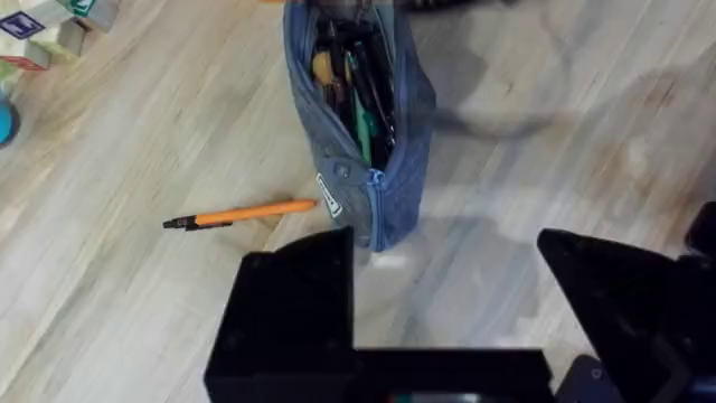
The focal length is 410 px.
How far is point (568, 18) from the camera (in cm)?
39.2
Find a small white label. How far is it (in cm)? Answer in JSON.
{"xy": [333, 207], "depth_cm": 34.1}
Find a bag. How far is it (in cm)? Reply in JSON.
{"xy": [374, 196], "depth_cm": 29.9}
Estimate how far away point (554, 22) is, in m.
0.39
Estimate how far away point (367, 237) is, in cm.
33.4
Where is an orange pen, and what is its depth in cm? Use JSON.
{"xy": [213, 219], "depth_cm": 38.3}
